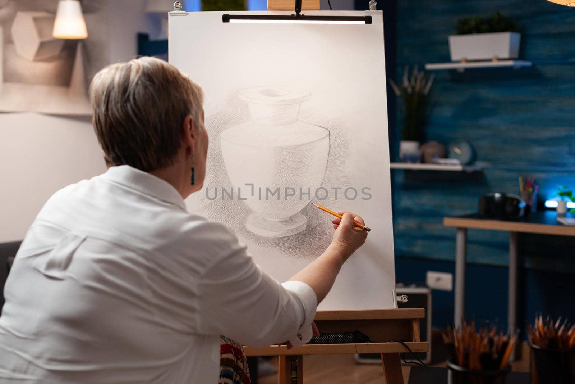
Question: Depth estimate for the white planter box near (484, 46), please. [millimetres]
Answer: Roughly 3763 mm.

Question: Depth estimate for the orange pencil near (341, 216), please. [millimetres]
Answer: Roughly 2130 mm.

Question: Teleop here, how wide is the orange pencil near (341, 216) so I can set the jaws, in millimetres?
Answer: 6 mm or so.

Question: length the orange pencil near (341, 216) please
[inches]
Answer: Looks like 6 in.

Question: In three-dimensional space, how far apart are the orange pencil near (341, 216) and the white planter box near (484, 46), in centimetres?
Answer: It's about 190 cm.

